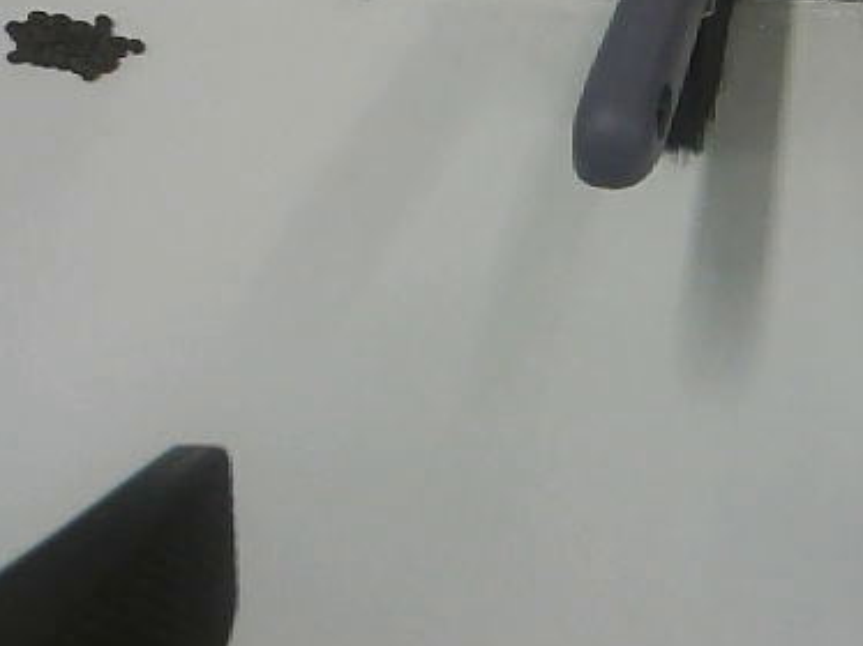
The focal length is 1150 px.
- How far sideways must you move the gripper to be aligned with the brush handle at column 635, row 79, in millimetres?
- That's 24 millimetres to the right.
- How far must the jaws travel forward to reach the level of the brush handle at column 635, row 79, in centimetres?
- 24.6 centimetres in the pointing direction.
